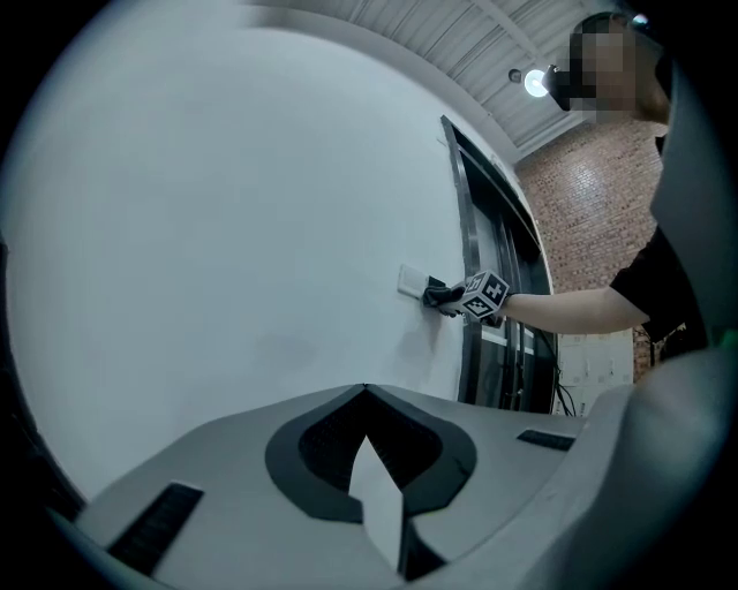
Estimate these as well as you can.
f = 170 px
**Find the distance between the surface at column 232, row 388 and the camera. Use centimeters. No need to be exact. Answer in a sentence.**
The depth is 24 centimeters.

**As seen in the photo, which lies farther from the camera: the surface at column 388, row 140 or the surface at column 292, row 304? Answer in a sentence.**
It's the surface at column 388, row 140.

**Could you work out the distance between the surface at column 283, row 156 and the surface at column 388, row 140 (centimeters)? No need to be exact. Tell me briefly.**
About 50 centimeters.

**What is the distance between the camera and the surface at column 343, row 161 (centimeters)? No need to be exact. Answer in a sentence.**
I'd estimate 47 centimeters.

**Could you work out the distance between the surface at column 232, row 388 and the surface at column 239, row 368 (centimeters)? No need to be exact. Tell me briefly.**
Around 4 centimeters.

